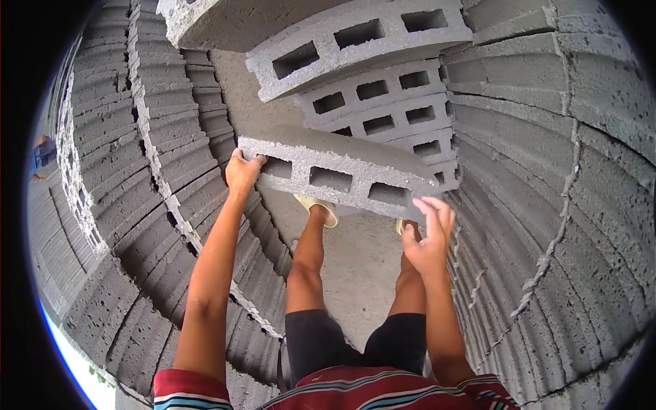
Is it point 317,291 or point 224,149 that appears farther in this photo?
point 224,149

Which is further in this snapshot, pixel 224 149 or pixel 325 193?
pixel 224 149

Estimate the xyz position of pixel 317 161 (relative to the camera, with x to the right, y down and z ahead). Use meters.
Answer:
(-0.059, -0.086, 0.366)

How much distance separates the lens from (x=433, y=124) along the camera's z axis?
509mm

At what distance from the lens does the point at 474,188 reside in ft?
1.65

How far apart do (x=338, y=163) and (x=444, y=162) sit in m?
0.36

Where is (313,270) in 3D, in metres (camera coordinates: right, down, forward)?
(-0.104, 0.169, 0.559)

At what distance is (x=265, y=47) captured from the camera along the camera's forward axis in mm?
259

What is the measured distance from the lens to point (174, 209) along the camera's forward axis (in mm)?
364

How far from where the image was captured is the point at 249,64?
274mm

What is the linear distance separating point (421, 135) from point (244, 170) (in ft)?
1.46

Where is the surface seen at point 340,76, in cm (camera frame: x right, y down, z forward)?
(-2.6, -34.1, 46.1)

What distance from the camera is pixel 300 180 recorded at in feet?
1.28

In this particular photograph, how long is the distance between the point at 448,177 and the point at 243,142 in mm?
561

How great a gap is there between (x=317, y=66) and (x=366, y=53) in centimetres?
8.3

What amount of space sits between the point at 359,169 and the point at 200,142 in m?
0.46

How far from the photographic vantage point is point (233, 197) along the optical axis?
12.42 inches

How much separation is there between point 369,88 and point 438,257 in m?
0.59

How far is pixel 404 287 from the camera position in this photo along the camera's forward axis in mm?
513

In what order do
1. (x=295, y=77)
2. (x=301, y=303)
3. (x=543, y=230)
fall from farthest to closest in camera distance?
(x=301, y=303) → (x=295, y=77) → (x=543, y=230)

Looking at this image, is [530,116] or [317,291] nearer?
[530,116]

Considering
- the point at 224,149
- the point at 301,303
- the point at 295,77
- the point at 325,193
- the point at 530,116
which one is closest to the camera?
the point at 530,116

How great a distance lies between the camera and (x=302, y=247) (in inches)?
24.64
